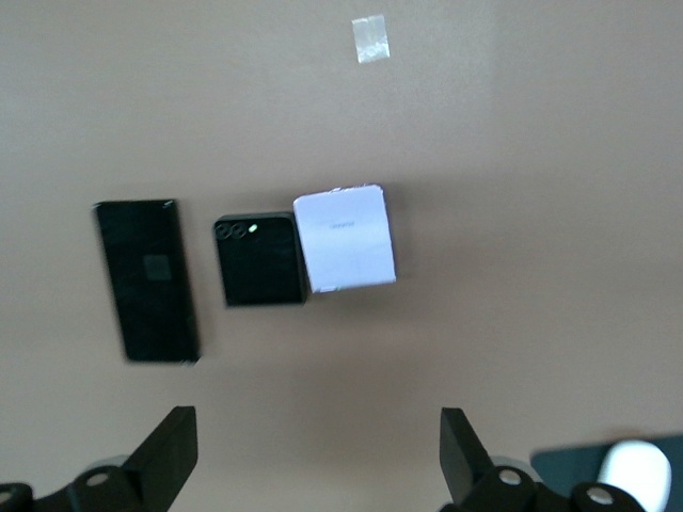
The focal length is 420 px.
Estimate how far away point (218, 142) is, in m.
0.341
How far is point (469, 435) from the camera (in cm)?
12.6
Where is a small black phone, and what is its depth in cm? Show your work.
Pixel: (259, 251)
Endpoints: (257, 215), (263, 304)
Size in the image = √((263 - 257)² + (304 - 215)²) = 89 px
Physical size ≈ 8.0 cm
Distance = focal length × physical size / size in the image = 420 × 8.0 / 89 = 37.8 cm
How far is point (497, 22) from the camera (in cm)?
30.1
